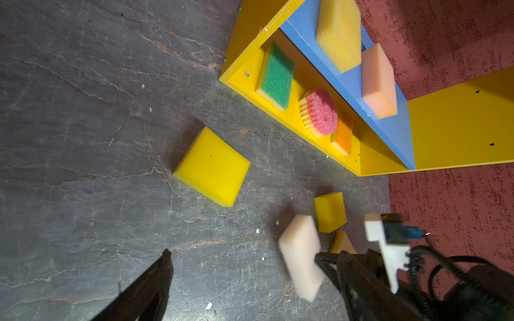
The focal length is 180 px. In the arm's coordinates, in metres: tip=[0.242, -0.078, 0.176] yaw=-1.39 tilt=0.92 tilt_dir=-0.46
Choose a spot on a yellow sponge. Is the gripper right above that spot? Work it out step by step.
Yellow sponge: at (338, 30)
Spot straight below the gripper: (168, 230)
Error right in the picture ≈ 0.132 m
Error up in the picture ≈ 0.222 m
Picture right, in the arm's axes = (cos(yaw), sin(yaw)) = (cos(-1.39), sin(-1.39)) = (0.180, -0.984)
Picture up, in the arm's axes = (-sin(yaw), cos(yaw)) = (0.984, 0.180)
Move = error right × picture right + error up × picture up = 0.132 × (0.180, -0.984) + 0.222 × (0.984, 0.180) = (0.242, -0.090) m
Target = tip + move = (0.242, -0.078) + (0.242, -0.090) = (0.484, -0.168) m
Distance to move = √(0.242² + (-0.090)²) = 0.258 m
Lined up (within 0.02 m)? 0.258 ≥ 0.02, so no
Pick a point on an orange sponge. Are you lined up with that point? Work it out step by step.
Orange sponge: at (379, 88)
Spot straight below the gripper: (168, 230)
Error right in the picture ≈ 0.252 m
Error up in the picture ≈ 0.195 m
Picture right, in the arm's axes = (cos(yaw), sin(yaw)) = (cos(-1.39), sin(-1.39)) = (0.180, -0.984)
Picture up, in the arm's axes = (-sin(yaw), cos(yaw)) = (0.984, 0.180)
Move = error right × picture right + error up × picture up = 0.252 × (0.180, -0.984) + 0.195 × (0.984, 0.180) = (0.237, -0.213) m
Target = tip + move = (0.242, -0.078) + (0.237, -0.213) = (0.479, -0.291) m
Distance to move = √(0.237² + (-0.213)²) = 0.319 m
Lined up (within 0.02 m)? 0.319 ≥ 0.02, so no
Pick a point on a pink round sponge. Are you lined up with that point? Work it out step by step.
Pink round sponge: at (318, 113)
Spot straight below the gripper: (168, 230)
Error right in the picture ≈ 0.271 m
Error up in the picture ≈ 0.208 m
Picture right, in the arm's axes = (cos(yaw), sin(yaw)) = (cos(-1.39), sin(-1.39)) = (0.180, -0.984)
Picture up, in the arm's axes = (-sin(yaw), cos(yaw)) = (0.984, 0.180)
Move = error right × picture right + error up × picture up = 0.271 × (0.180, -0.984) + 0.208 × (0.984, 0.180) = (0.253, -0.229) m
Target = tip + move = (0.242, -0.078) + (0.253, -0.229) = (0.495, -0.307) m
Distance to move = √(0.253² + (-0.229)²) = 0.341 m
Lined up (within 0.02 m)? 0.341 ≥ 0.02, so no
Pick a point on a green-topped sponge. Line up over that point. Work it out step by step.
Green-topped sponge: at (275, 76)
Spot straight below the gripper: (168, 230)
Error right in the picture ≈ 0.161 m
Error up in the picture ≈ 0.253 m
Picture right, in the arm's axes = (cos(yaw), sin(yaw)) = (cos(-1.39), sin(-1.39)) = (0.180, -0.984)
Picture up, in the arm's axes = (-sin(yaw), cos(yaw)) = (0.984, 0.180)
Move = error right × picture right + error up × picture up = 0.161 × (0.180, -0.984) + 0.253 × (0.984, 0.180) = (0.278, -0.113) m
Target = tip + move = (0.242, -0.078) + (0.278, -0.113) = (0.520, -0.191) m
Distance to move = √(0.278² + (-0.113)²) = 0.300 m
Lined up before the move (within 0.02 m)? 0.300 ≥ 0.02, so no
